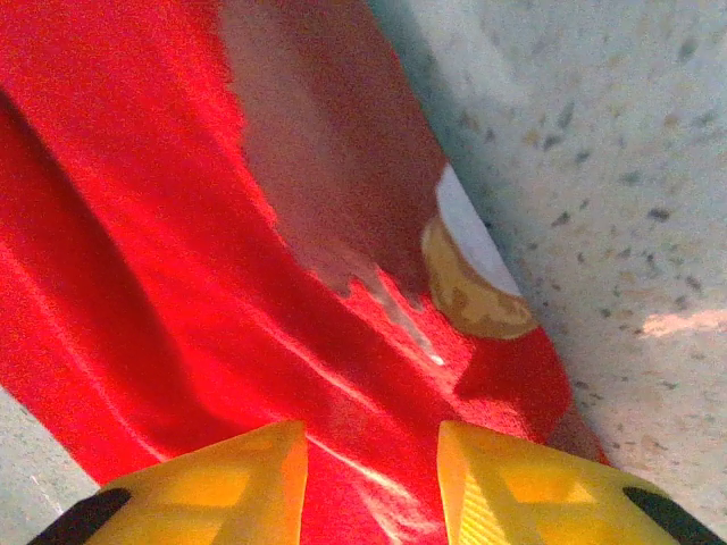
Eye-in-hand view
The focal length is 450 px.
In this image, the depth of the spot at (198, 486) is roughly 7 centimeters.
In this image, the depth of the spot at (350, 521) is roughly 14 centimeters.
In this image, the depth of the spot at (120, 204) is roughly 11 centimeters.
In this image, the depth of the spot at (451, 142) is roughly 7 centimeters.
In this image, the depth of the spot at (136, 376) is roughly 13 centimeters.
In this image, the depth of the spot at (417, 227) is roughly 8 centimeters.
